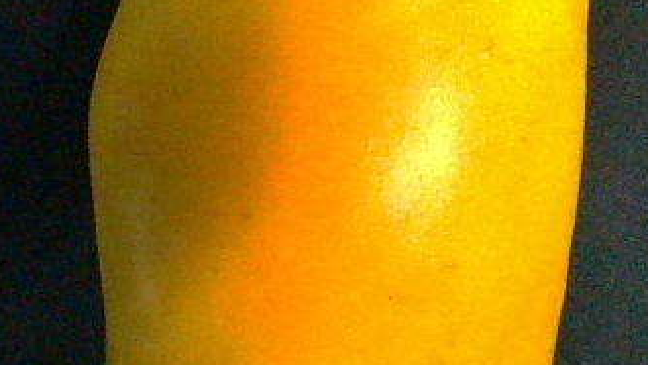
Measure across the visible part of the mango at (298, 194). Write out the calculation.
True size ≈ 5.6 cm
Endpoints: (93, 189), (578, 202)
Size in pixels = √((578 - 93)² + (202 - 189)²) = 485 px
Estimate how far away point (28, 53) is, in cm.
13.7
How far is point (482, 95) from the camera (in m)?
0.075
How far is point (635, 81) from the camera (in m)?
0.120
